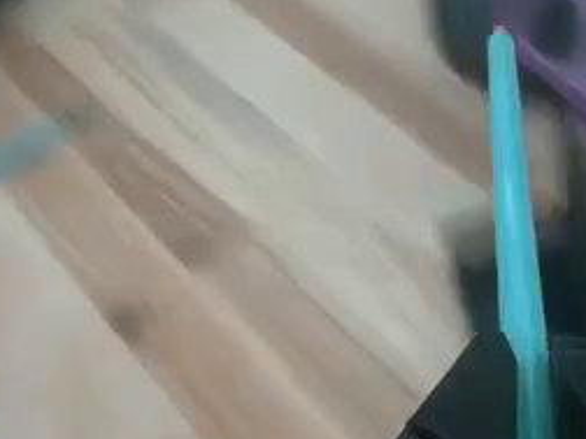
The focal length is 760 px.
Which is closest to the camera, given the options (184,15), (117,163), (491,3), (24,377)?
(24,377)

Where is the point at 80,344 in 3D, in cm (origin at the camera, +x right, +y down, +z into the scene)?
(-9.6, 5.9, 38.0)

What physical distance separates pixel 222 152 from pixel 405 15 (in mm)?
140

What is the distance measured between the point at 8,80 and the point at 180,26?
4.21 inches

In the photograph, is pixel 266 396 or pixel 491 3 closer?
pixel 266 396

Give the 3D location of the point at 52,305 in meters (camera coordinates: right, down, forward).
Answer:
(-0.113, 0.042, 0.398)

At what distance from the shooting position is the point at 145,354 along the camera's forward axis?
0.368 meters

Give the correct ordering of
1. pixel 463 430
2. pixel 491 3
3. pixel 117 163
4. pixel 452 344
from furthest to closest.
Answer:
pixel 117 163 > pixel 491 3 > pixel 452 344 > pixel 463 430

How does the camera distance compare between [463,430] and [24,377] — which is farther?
[24,377]

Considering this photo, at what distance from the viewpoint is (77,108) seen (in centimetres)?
47.6

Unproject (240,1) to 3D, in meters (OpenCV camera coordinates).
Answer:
(-0.030, -0.139, 0.500)

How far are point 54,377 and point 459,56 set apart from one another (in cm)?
25.8

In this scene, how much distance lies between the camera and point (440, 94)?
41.5 cm

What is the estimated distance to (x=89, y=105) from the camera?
0.475 metres

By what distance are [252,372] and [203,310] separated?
0.044 m

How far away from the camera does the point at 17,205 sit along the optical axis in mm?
442

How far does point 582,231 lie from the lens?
0.978 feet

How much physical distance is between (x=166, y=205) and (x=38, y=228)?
0.221 feet

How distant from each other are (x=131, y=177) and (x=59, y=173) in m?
0.043

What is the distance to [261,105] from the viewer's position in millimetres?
441

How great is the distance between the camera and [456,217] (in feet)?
1.201

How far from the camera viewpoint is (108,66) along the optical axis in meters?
0.491
